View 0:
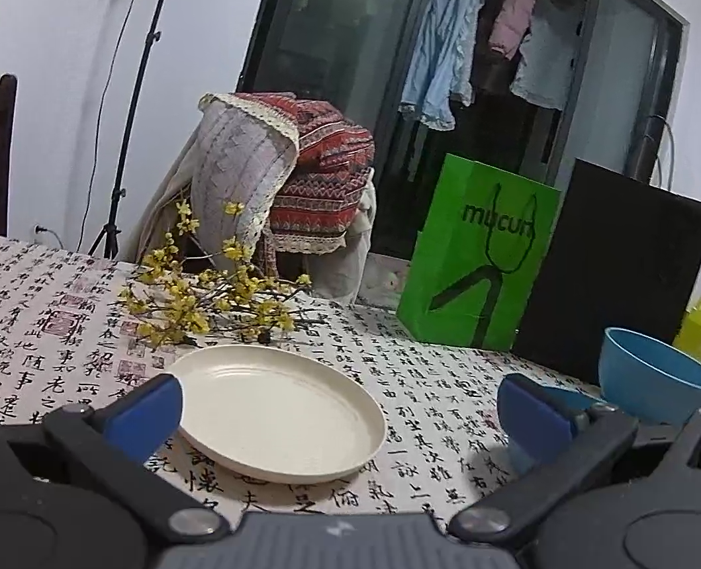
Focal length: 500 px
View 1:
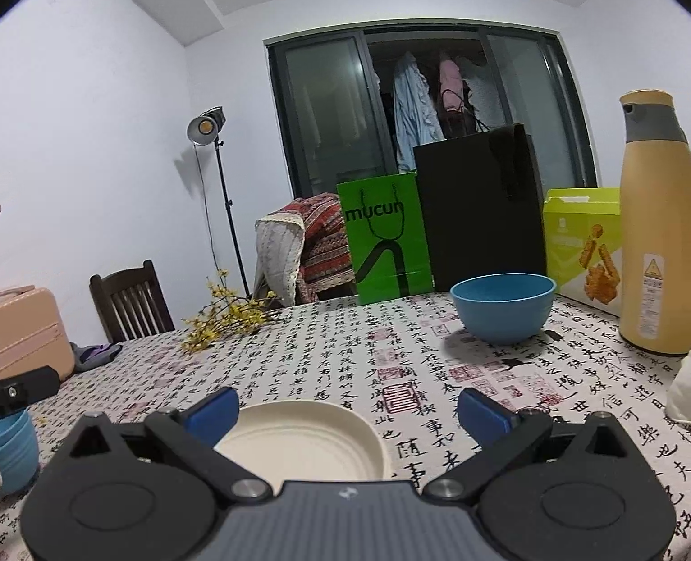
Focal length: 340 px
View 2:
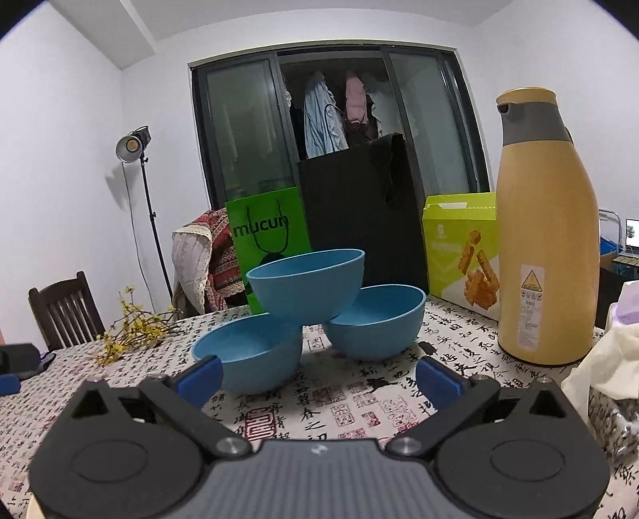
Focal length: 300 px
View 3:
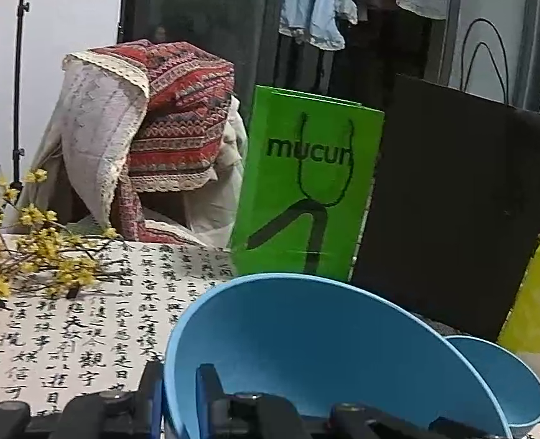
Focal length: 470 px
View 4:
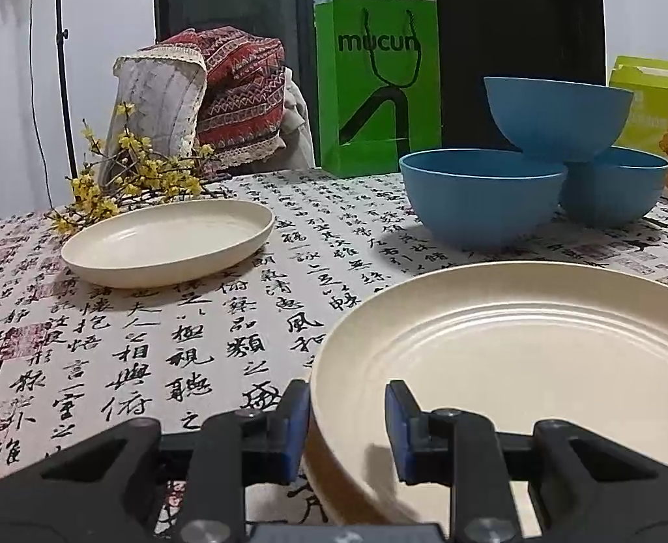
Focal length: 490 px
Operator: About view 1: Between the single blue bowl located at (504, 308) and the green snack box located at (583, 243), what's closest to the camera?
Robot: The single blue bowl.
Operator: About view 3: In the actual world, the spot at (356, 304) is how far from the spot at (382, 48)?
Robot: Around 3073 millimetres.
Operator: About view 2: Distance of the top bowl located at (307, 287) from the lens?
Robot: Around 311 millimetres.
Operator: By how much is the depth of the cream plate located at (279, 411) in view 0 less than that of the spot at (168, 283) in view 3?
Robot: 177 millimetres.
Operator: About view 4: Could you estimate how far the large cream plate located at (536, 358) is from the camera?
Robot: Around 220 millimetres.
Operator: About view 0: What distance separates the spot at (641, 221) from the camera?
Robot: Around 662 millimetres.
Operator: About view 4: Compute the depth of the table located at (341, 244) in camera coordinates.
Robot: Around 437 millimetres.
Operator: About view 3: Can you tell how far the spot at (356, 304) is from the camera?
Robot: Around 225 millimetres.
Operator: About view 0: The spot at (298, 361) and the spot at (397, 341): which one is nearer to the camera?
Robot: The spot at (298, 361).
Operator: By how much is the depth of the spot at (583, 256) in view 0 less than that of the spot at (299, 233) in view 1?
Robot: 515 millimetres.
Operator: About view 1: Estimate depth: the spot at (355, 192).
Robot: Around 705 millimetres.
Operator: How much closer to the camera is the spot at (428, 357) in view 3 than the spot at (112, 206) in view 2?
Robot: 1329 millimetres.
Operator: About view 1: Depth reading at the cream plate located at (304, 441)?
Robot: Around 257 millimetres.
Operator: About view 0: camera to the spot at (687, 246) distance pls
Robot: Around 631 millimetres.
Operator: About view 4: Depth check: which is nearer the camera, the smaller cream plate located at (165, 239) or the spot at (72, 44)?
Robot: The smaller cream plate located at (165, 239).
